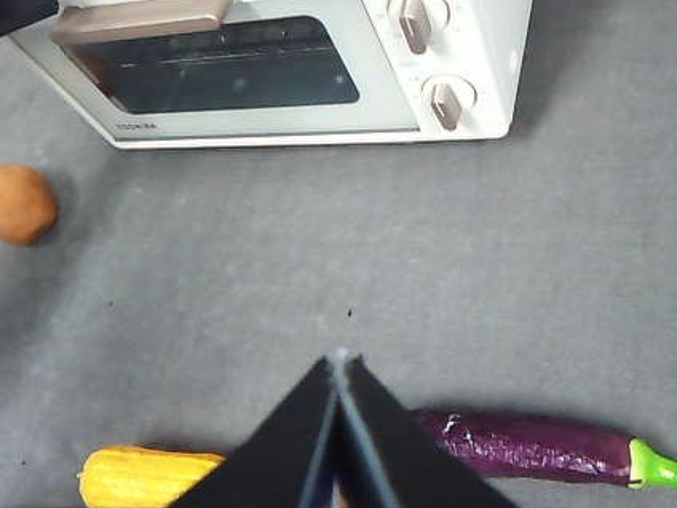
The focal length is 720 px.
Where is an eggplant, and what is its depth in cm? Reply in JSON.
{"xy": [497, 443], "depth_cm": 39.7}
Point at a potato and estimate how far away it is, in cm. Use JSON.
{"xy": [18, 208], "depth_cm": 62.9}
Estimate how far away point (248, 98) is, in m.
0.55
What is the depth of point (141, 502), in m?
0.46
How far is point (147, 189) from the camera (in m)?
0.65
